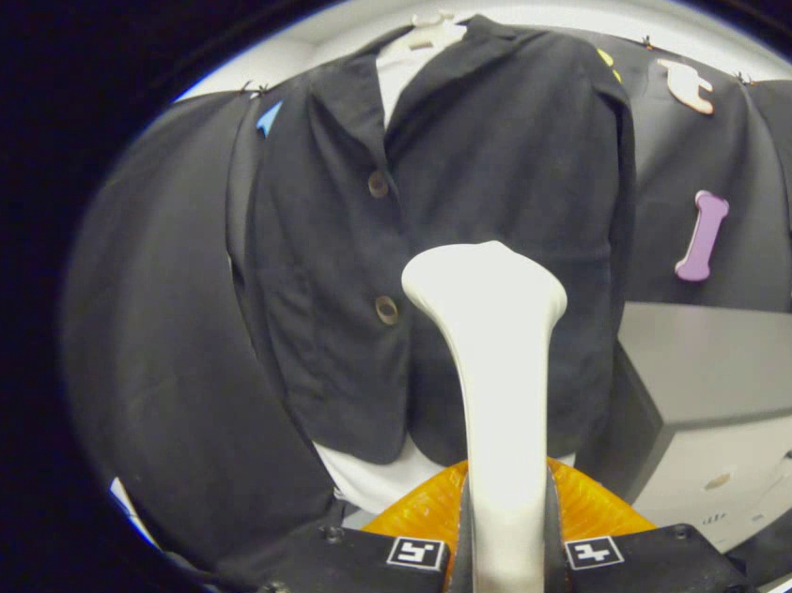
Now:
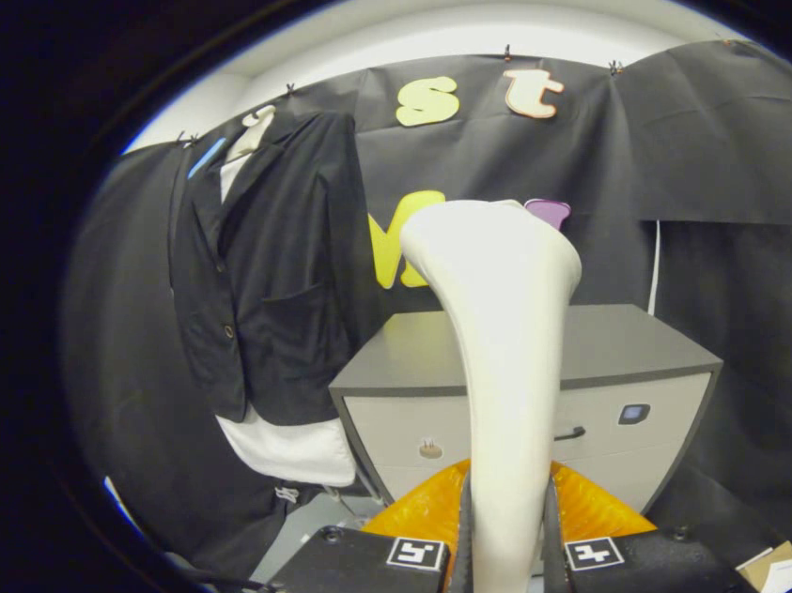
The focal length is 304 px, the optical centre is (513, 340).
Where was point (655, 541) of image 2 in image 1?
on the gripper
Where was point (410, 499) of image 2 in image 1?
on the gripper
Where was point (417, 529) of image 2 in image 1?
on the gripper
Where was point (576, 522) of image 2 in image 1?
on the gripper
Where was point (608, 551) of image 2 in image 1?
on the gripper
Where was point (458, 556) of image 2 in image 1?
on the gripper
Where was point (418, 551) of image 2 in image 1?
on the gripper
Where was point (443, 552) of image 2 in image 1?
on the gripper
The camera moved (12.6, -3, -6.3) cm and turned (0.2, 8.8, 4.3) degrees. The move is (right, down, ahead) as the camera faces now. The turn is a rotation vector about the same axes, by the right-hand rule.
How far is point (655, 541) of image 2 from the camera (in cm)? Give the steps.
Match in image 1: it moves with the camera, so can't triangulate
Depth by eye ≈ 5.7 cm
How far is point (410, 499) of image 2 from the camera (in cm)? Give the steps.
Match in image 1: it moves with the camera, so can't triangulate
Depth by eye ≈ 9.2 cm
